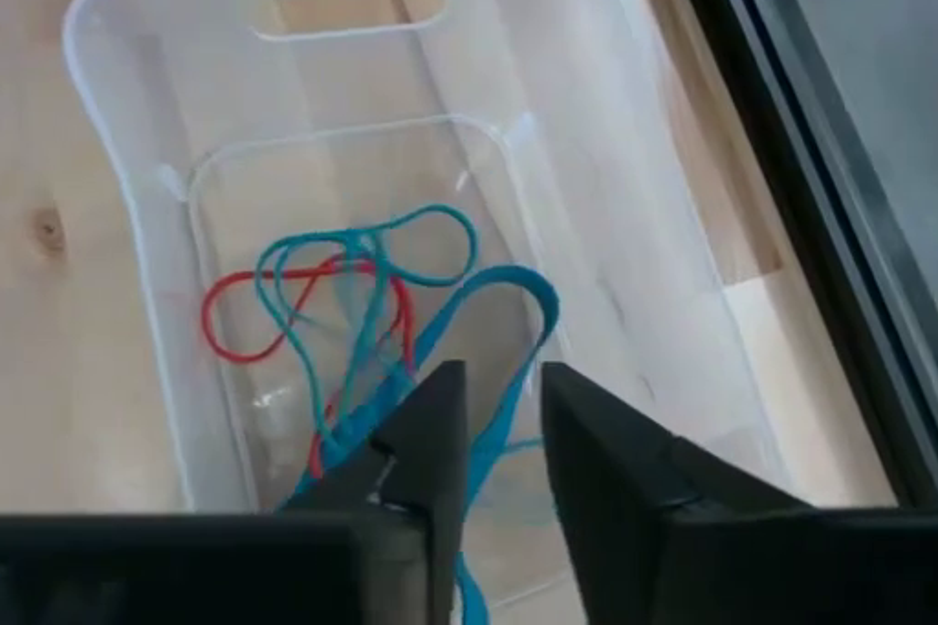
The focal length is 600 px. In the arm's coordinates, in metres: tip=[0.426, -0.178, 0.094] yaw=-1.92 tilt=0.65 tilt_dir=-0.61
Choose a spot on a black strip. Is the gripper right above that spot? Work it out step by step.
Black strip: at (929, 484)
Going straight down, the gripper lands at: (432, 422)
Offset right in the image ≈ 0.196 m
Offset up in the image ≈ -0.022 m
Image right, in the arm's axes = (cos(yaw), sin(yaw)) = (cos(-1.92), sin(-1.92)) = (-0.342, -0.940)
Image up, in the arm's axes = (-sin(yaw), cos(yaw)) = (0.940, -0.342)
Move = offset right × image right + offset up × image up = 0.196 × (-0.342, -0.940) + (-0.022) × (0.940, -0.342) = (-0.088, -0.177) m
New position = tip + move = (0.426, -0.178) + (-0.088, -0.177) = (0.338, -0.355) m
Length of the move = √((-0.088)² + (-0.177)²) = 0.198 m
Lined up (within 0.02 m)? 0.198 ≥ 0.02, so no
